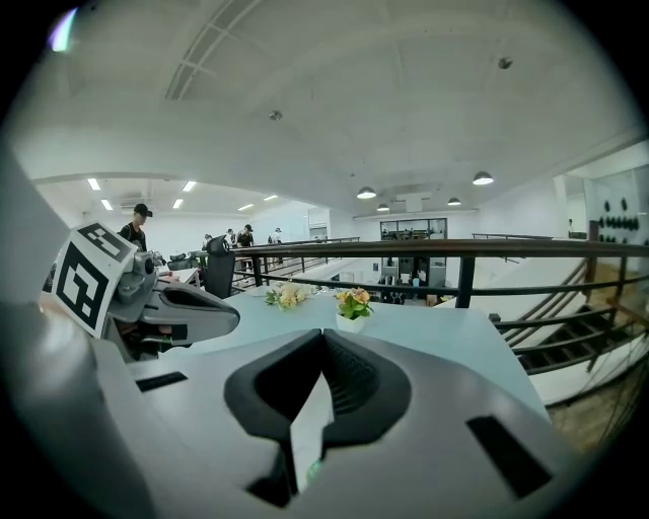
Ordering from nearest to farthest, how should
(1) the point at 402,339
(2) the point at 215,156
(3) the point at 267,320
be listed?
(1) the point at 402,339, (3) the point at 267,320, (2) the point at 215,156

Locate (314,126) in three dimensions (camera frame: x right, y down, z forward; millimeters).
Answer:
(-232, -2675, 2587)

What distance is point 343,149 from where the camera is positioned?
3.402 m

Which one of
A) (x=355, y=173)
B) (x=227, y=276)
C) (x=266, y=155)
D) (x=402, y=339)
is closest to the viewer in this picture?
(x=402, y=339)

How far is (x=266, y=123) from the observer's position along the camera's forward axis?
7.643ft

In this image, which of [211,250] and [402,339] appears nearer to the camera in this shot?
[402,339]

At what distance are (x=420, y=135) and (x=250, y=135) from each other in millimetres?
3643

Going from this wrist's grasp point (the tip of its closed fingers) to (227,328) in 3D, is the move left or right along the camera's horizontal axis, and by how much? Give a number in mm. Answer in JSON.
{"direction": "left", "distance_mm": 102}

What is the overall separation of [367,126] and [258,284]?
141.07 inches

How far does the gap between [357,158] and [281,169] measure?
7.059ft

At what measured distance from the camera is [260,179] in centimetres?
272.2

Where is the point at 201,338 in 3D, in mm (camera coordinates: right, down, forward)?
(-128, 84, 120)

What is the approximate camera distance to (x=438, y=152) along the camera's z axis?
10.169ft

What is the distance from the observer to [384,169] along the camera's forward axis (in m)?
4.326

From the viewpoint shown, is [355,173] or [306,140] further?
[355,173]

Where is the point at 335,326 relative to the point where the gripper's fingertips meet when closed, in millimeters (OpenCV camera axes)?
(37, 185, 379)

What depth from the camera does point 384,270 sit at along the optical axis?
24.438 ft

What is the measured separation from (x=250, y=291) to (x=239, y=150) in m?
2.694

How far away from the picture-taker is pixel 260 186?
9.053 ft

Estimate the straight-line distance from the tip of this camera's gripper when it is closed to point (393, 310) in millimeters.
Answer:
554

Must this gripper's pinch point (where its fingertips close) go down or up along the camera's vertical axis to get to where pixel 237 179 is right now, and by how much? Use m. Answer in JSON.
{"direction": "up", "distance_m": 1.421}

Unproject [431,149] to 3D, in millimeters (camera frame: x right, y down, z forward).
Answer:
(2756, -2797, 3053)

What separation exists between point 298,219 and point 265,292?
472.9cm

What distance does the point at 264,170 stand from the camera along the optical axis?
8.941 ft

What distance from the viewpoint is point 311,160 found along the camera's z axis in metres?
3.604

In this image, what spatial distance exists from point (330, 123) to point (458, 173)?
173.62 inches
